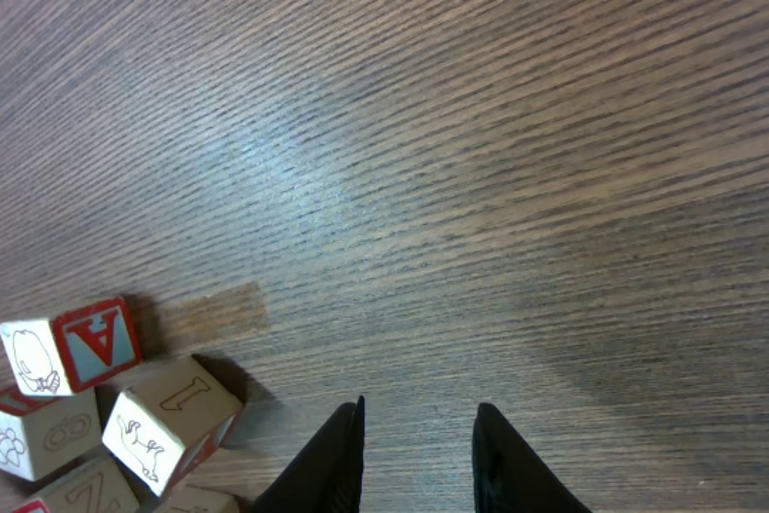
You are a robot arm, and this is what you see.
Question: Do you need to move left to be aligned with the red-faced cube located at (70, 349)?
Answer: Yes.

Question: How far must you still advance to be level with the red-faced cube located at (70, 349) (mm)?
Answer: Roughly 61 millimetres.

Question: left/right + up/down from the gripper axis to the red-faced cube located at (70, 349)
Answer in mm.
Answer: 124 millimetres to the left / 27 millimetres down.

